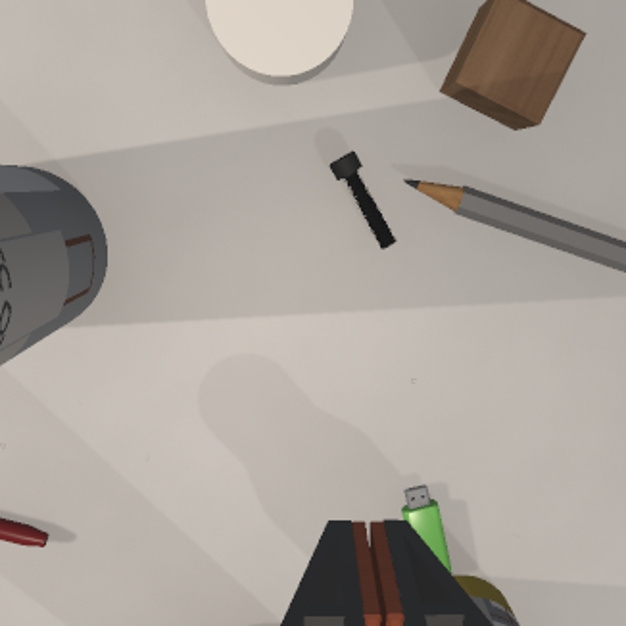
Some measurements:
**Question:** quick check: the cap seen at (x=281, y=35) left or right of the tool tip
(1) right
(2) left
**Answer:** (2)

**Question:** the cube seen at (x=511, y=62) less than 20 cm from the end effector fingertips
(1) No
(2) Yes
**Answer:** (2)

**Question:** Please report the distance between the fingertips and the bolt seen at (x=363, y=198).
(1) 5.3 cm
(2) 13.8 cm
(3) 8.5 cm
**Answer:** (2)

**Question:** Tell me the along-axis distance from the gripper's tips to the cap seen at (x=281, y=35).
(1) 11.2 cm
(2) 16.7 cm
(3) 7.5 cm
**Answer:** (1)

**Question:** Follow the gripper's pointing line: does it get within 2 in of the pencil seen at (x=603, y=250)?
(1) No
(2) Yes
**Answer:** (1)

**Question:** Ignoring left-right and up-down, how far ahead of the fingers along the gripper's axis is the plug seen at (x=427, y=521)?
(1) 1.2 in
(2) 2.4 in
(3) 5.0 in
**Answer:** (3)

